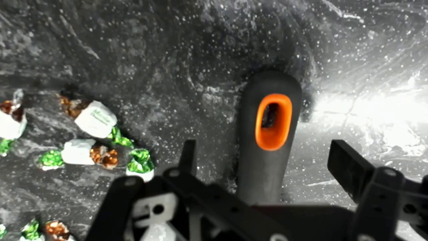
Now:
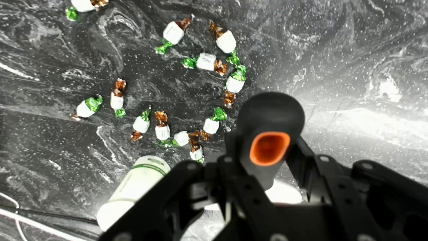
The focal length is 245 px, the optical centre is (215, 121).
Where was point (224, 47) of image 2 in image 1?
[92, 131]
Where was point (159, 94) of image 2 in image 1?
[40, 200]
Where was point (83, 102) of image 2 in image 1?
out of view
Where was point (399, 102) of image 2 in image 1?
[424, 155]
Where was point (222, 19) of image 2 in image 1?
[81, 85]
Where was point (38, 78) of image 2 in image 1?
out of view
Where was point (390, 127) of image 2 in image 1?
hidden
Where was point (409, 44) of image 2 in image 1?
[424, 64]
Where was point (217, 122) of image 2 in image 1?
hidden
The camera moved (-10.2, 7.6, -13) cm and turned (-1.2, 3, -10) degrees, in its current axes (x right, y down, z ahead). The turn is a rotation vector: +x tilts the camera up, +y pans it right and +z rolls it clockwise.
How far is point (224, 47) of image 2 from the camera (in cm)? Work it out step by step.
Same point in image 1: (92, 131)
Lens distortion: small
Corrected for the turn = (92, 131) rotated by (1.2, -3, 10) degrees = (76, 103)
Disparity in x = 76 - 224 = -148 px
Pixels from centre = 76 - 215 = -139 px
Depth = (focal length · move right - pixels from centre · move ahead) / disparity = (245 · (-10.2) - (-139) · (-13)) / (-148) = (-2499 - 1807) / (-148) = -4306 / (-148) = 29.1 cm
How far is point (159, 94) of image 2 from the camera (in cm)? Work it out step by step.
Same point in image 1: (40, 200)
Lens distortion: small
Corrected for the turn = (40, 200) rotated by (1.2, -3, 10) degrees = (10, 164)
Disparity in x = 10 - 159 = -149 px
Pixels from centre = 10 - 215 = -205 px
Depth = (focal length · move right - pixels from centre · move ahead) / disparity = (245 · (-10.2) - (-205) · (-13)) / (-149) = (-2499 - 2665) / (-149) = -5164 / (-149) = 34.7 cm
